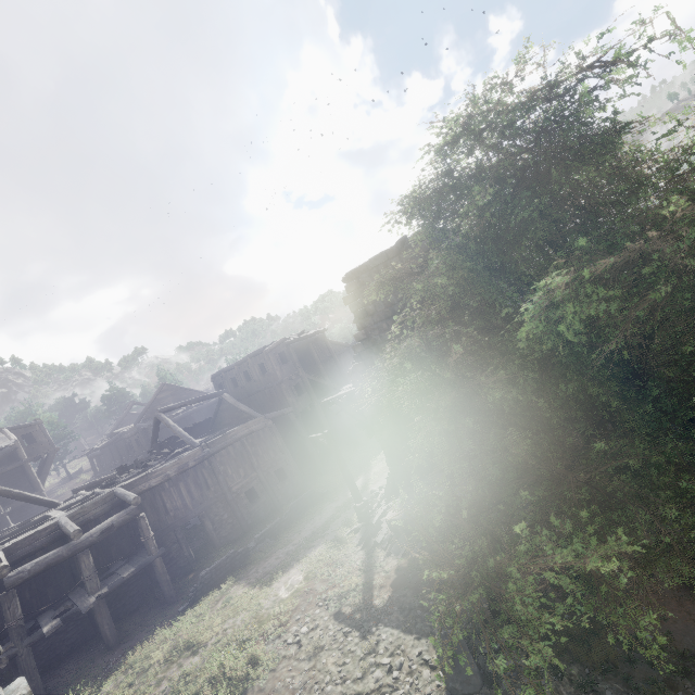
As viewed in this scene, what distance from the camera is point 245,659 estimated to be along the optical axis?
10570 millimetres

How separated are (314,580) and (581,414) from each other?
12.1 m

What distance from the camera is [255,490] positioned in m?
22.1

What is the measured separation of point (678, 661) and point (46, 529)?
2145 centimetres

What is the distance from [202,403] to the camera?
38.3m

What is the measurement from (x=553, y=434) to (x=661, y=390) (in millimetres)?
1746

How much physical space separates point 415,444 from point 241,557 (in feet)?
53.3

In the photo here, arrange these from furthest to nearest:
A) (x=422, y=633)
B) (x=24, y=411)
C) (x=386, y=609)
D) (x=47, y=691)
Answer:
(x=24, y=411) → (x=47, y=691) → (x=386, y=609) → (x=422, y=633)

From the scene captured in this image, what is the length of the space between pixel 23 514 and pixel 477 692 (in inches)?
1393

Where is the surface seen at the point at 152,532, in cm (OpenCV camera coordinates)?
(-903, 857, 1609)

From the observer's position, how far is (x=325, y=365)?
111 ft

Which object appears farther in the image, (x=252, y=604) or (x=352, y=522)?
(x=352, y=522)

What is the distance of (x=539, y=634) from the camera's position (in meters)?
3.60

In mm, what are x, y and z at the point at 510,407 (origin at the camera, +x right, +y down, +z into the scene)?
(3015, 1112, 6410)

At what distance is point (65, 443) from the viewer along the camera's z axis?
44406 mm

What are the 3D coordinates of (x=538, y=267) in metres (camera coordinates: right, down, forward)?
(3.40, -1.42, 6.19)

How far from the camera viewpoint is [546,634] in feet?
26.3

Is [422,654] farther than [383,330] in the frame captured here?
No

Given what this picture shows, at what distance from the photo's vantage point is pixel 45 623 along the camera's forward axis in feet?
42.5

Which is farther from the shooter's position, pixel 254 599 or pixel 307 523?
pixel 307 523

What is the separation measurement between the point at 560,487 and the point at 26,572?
18.2 metres

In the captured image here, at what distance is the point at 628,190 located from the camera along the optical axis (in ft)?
19.7

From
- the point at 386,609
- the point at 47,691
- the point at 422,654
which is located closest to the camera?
the point at 422,654
